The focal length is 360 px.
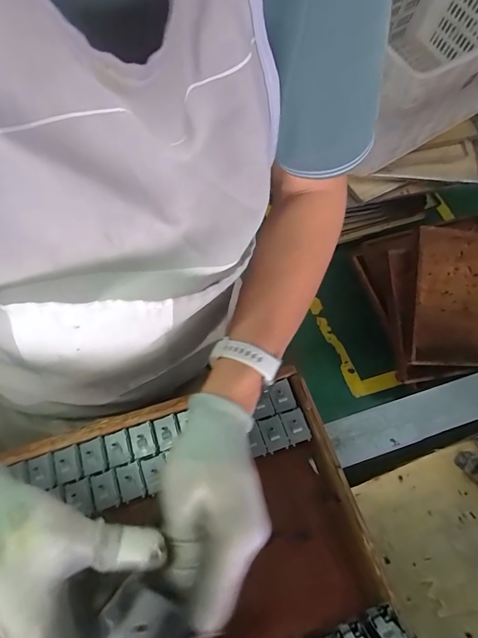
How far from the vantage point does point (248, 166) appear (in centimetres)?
22.6

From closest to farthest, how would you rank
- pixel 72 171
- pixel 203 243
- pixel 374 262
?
pixel 72 171 < pixel 203 243 < pixel 374 262

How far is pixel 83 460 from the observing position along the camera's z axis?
0.320 metres

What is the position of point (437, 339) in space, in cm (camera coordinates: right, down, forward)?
(58.3, 6.3, 108.4)

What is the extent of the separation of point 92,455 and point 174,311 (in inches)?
6.87

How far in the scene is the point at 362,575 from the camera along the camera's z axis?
0.301 metres

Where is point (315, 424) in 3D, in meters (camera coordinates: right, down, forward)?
(0.073, 0.101, 0.342)

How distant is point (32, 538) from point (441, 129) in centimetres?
117.9

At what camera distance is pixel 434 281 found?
1091mm

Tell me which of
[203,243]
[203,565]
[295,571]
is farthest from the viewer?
[295,571]

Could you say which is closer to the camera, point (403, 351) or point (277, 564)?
point (277, 564)

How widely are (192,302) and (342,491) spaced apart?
0.219 metres

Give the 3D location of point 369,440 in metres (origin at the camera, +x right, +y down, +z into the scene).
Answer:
(0.141, 0.133, 0.392)

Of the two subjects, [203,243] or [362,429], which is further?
[362,429]

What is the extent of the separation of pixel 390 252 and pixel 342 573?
3.050 ft

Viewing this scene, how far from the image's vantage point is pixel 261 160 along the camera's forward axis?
0.225 m

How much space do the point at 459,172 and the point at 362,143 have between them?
1.018 metres

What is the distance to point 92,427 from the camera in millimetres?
325

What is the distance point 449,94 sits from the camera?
0.920m

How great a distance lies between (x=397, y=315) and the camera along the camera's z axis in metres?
1.079

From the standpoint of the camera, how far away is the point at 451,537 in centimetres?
36.2

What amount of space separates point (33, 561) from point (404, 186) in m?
1.243

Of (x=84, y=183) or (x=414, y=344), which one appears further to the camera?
(x=414, y=344)
